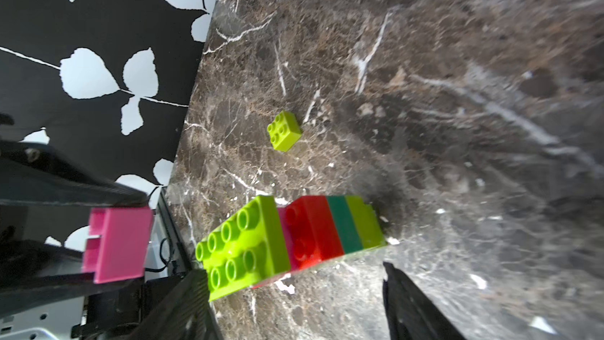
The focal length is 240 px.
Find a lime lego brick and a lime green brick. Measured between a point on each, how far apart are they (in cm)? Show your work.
Lime lego brick: at (364, 217), depth ≈ 17.4 cm
Lime green brick: at (242, 254), depth ≈ 11.3 cm
Difference in the image plane ≈ 7.5 cm
Depth difference = 17.4 − 11.3 = 6.1 cm
Straight-line distance = √(difference in the image plane² + depth difference²) = √(7.5² + 6.1²) = 9.7 cm
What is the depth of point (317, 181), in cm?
25.0
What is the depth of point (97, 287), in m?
0.116
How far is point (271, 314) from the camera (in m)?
0.271
